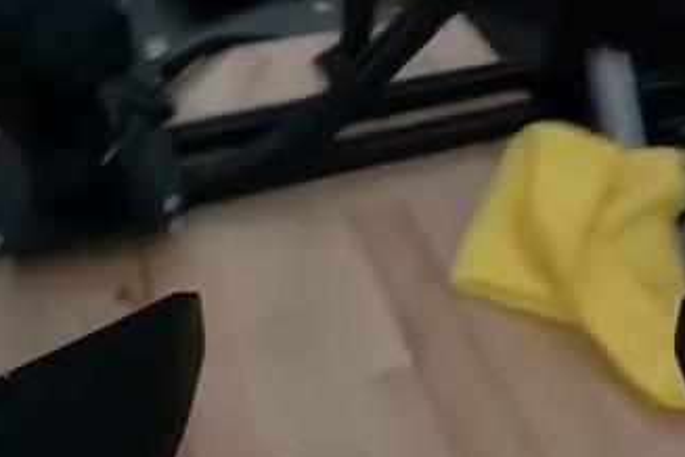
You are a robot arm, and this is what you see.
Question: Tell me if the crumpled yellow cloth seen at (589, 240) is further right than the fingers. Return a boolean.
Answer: True

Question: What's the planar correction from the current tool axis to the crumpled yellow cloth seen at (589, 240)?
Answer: Right by 10.7 cm and down by 9.9 cm

